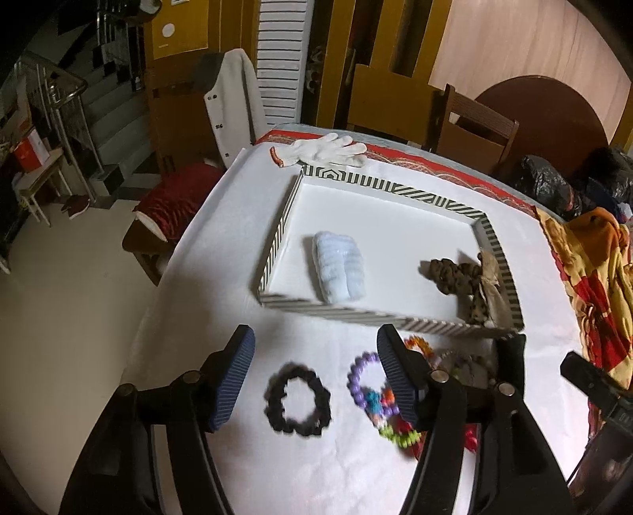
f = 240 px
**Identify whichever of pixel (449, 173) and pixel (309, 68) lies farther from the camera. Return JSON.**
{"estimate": "pixel (309, 68)"}

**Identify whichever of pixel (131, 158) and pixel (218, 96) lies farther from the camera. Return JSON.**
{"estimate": "pixel (131, 158)"}

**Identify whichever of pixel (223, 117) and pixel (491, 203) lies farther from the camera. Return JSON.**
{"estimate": "pixel (223, 117)"}

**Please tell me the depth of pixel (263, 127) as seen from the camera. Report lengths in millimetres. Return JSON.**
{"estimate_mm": 839}

